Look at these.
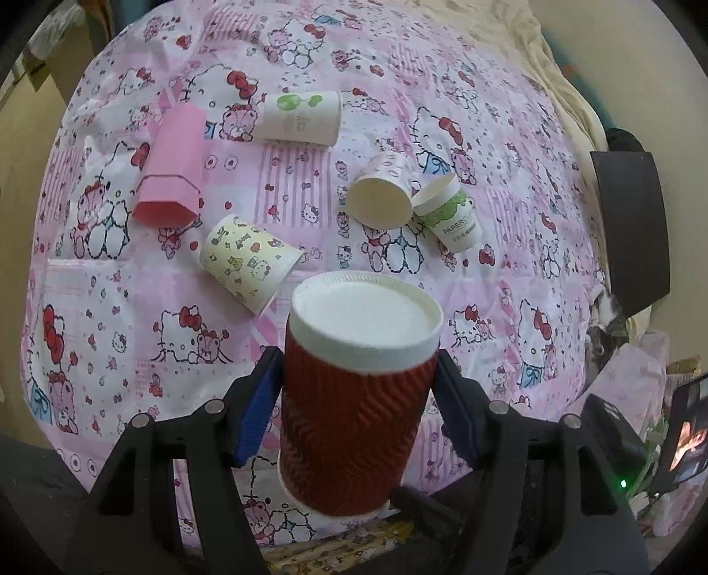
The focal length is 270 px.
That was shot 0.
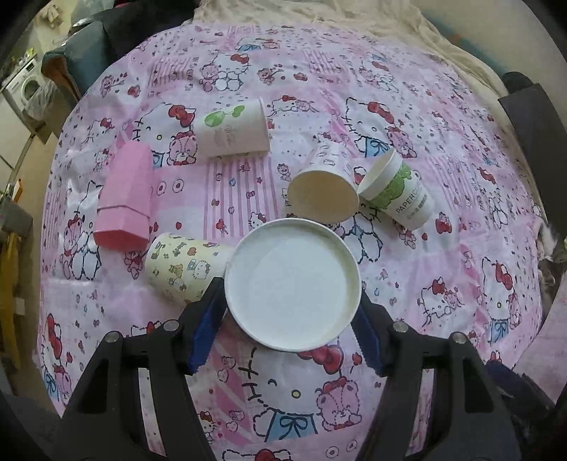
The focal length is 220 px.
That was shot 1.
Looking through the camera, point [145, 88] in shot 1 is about 11.6 inches away.
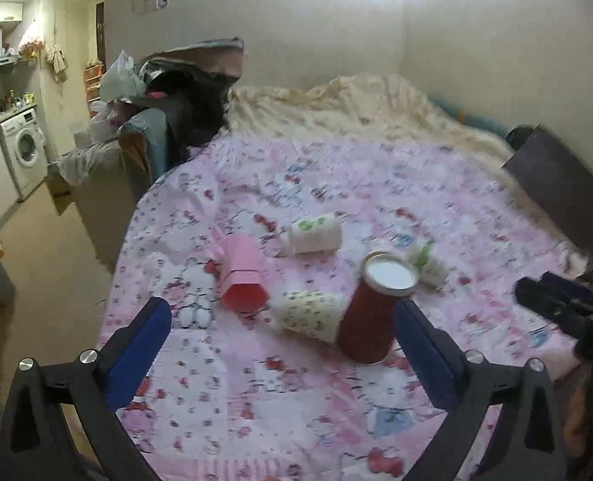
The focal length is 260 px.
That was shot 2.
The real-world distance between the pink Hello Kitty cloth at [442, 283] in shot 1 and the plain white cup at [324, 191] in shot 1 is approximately 7.8 inches.
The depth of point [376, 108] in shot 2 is 53.2 inches.
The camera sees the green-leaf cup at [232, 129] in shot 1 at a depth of 8.4 inches.
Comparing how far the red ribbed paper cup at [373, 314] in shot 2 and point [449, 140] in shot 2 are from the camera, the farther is point [449, 140] in shot 2.
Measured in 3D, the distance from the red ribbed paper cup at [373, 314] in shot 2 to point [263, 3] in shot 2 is 69.4 inches.
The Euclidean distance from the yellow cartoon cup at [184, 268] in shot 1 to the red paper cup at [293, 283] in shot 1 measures 3.8 inches.
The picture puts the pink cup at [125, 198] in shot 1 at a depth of 6.6 inches.
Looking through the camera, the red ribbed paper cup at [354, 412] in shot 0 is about 3.4 inches away.
